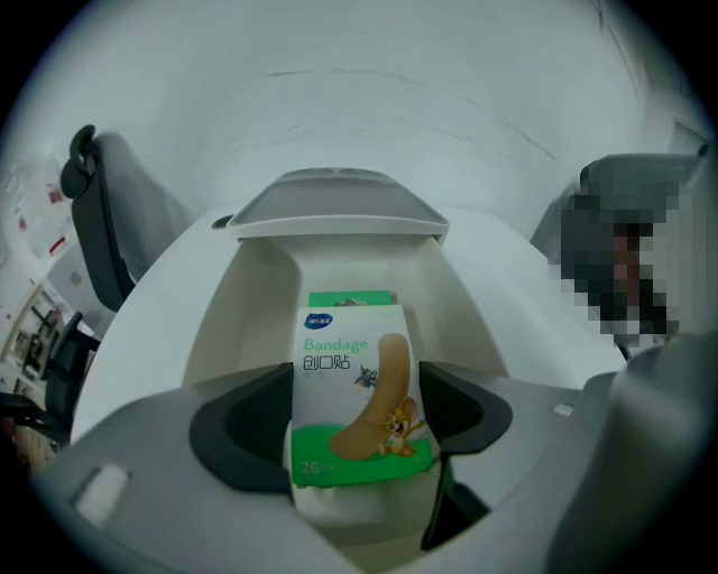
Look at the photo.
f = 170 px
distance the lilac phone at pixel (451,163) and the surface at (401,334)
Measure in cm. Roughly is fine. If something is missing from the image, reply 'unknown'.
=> unknown
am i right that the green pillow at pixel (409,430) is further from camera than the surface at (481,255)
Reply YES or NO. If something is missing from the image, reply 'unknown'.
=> unknown
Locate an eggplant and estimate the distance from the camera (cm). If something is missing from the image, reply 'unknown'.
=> unknown
